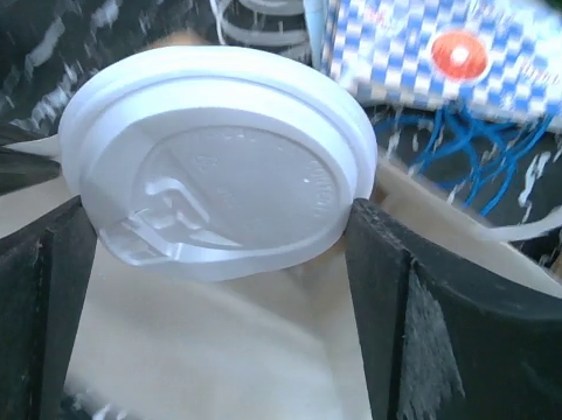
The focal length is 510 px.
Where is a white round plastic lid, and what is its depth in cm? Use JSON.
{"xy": [219, 142], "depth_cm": 12.2}
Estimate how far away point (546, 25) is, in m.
0.411
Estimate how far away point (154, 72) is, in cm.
11.7
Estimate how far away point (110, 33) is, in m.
0.493
